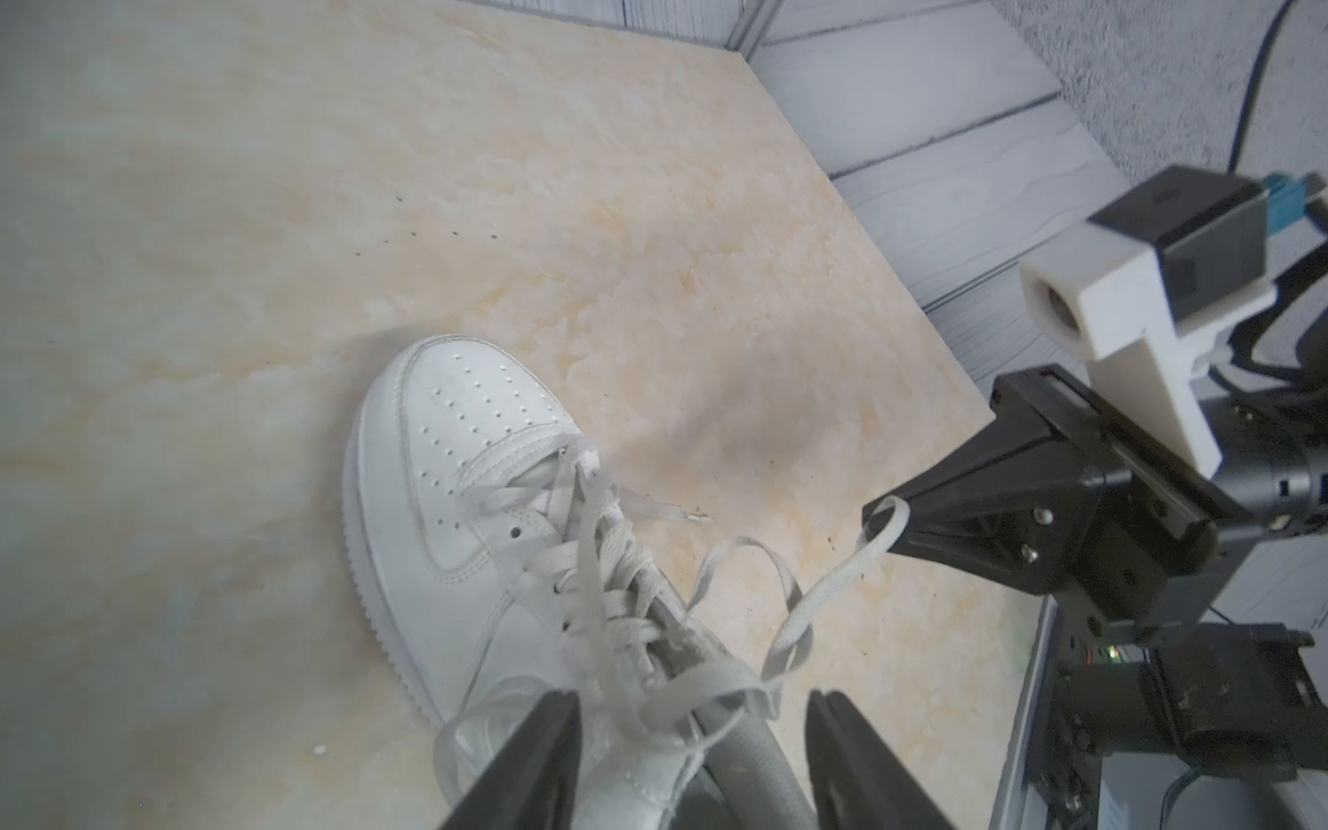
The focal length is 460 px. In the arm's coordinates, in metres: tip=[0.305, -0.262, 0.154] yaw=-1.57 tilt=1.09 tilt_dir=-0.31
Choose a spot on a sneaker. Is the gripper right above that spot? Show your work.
Sneaker: pixel (519, 597)
Going straight down, the gripper lands at: (589, 712)
Error right in the picture ≈ -0.019 m
Error up in the picture ≈ 0.033 m
Picture right, in the arm's axes = (cos(yaw), sin(yaw)) = (cos(-1.57), sin(-1.57)) = (0.001, -1.000)
Picture up, in the arm's axes = (-sin(yaw), cos(yaw)) = (1.000, 0.001)
Move = error right × picture right + error up × picture up = -0.019 × (0.001, -1.000) + 0.033 × (1.000, 0.001) = (0.033, 0.019) m
Target = tip + move = (0.305, -0.262) + (0.033, 0.019) = (0.338, -0.243) m
Length of the move = √(0.033² + 0.019²) = 0.038 m
Lined up (within 0.02 m)? 0.038 ≥ 0.02, so no
